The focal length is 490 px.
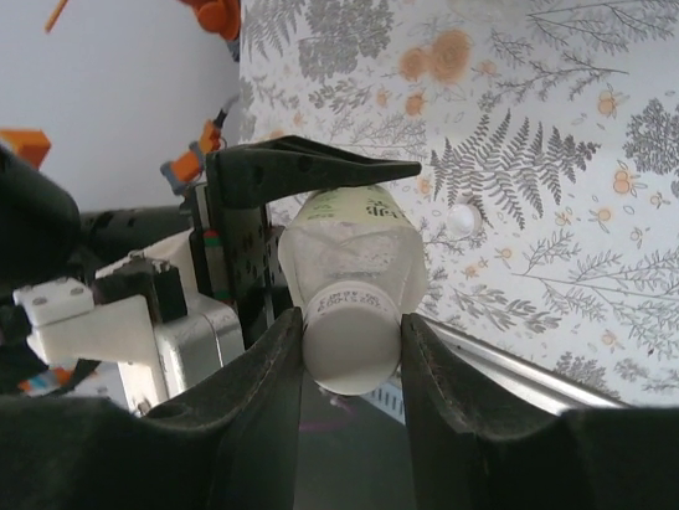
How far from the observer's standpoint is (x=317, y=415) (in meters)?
0.673

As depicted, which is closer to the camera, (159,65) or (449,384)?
(449,384)

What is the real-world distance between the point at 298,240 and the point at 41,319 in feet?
0.270

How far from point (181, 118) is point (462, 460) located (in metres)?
0.757

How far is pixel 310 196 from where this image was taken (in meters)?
0.230

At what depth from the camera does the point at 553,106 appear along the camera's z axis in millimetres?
380

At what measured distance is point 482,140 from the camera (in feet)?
1.411

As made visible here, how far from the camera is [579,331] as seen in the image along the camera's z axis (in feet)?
1.267

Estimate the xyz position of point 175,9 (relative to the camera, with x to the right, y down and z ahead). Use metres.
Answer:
(-0.230, -0.346, 0.695)

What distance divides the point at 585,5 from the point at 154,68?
1.857 ft

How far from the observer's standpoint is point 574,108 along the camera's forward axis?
0.368 meters

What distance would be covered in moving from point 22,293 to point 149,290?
3.1 cm

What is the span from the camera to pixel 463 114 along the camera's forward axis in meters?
0.441

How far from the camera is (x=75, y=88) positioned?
0.638m

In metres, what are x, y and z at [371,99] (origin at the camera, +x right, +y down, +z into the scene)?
(0.035, -0.166, 0.523)

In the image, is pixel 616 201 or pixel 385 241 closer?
pixel 385 241

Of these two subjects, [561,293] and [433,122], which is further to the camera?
[433,122]

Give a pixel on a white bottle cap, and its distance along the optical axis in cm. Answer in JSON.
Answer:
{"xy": [350, 362], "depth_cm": 13.8}
